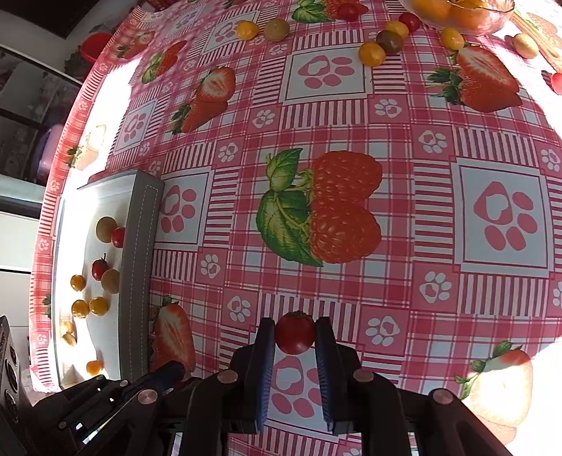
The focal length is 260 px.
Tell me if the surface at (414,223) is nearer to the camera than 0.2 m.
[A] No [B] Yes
B
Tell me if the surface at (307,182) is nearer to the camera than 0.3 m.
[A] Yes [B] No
A
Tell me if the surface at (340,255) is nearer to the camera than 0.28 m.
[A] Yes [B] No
A
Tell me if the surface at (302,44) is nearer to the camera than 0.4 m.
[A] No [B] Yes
B
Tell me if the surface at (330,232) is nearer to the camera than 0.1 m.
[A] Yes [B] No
B
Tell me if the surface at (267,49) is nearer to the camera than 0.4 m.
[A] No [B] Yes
B
